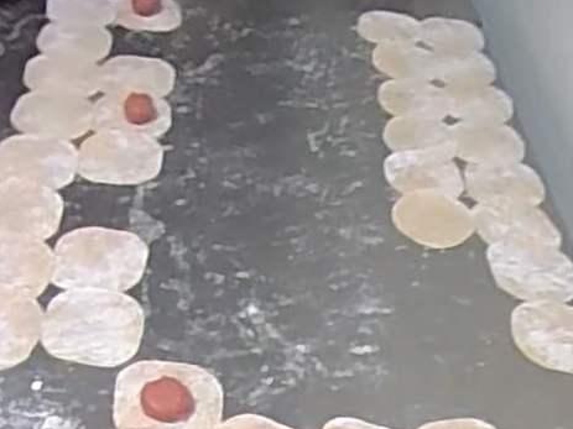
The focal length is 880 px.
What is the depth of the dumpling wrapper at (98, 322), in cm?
72.5
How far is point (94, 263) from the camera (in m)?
0.778
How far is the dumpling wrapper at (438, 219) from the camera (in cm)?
86.8
